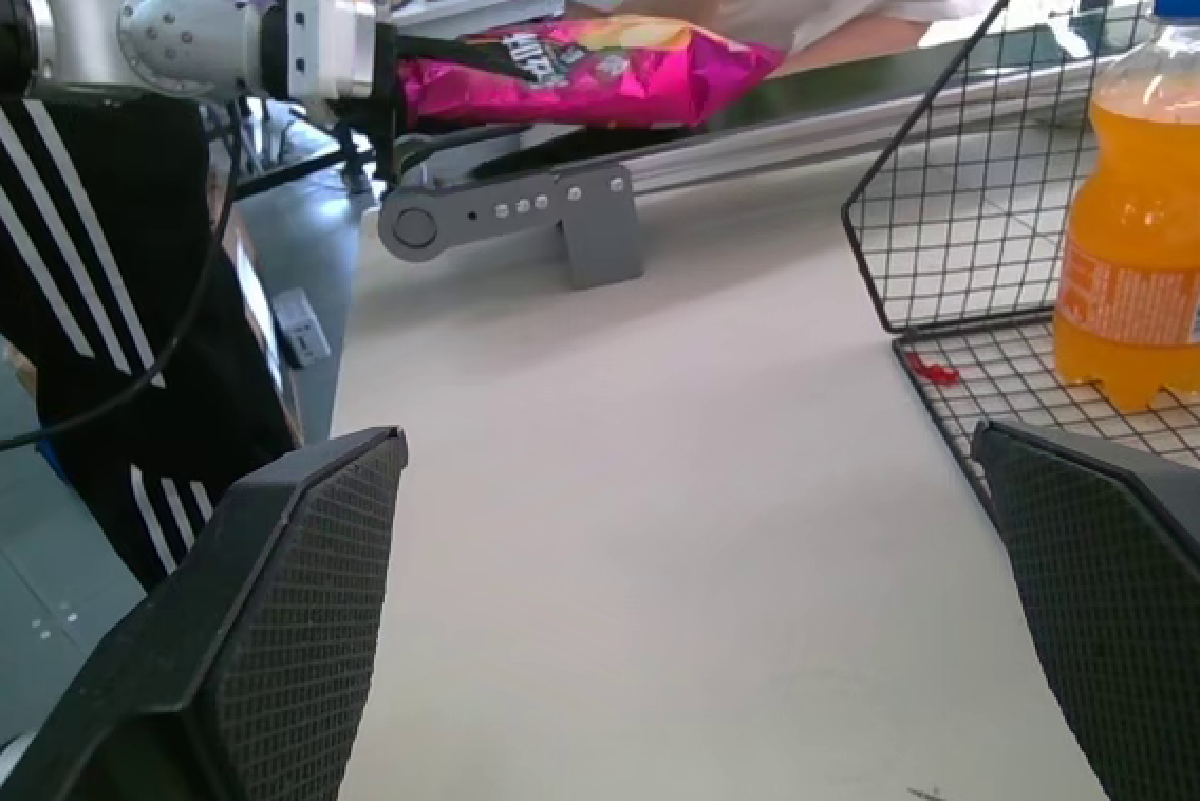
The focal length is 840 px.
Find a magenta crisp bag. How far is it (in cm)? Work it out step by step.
Position in the image: (628, 68)
Opposite edges: (400, 67), (767, 74)
Apparent span = √((767 − 400)² + (74 − 67)²) = 367 px
Real span ≈ 20.3 cm
Depth = focal length × real span ÷ apparent span = 840 × 20.3 ÷ 367 = 46.5 cm
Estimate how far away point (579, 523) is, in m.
0.330
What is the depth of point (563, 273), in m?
0.516
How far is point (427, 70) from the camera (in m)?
0.436
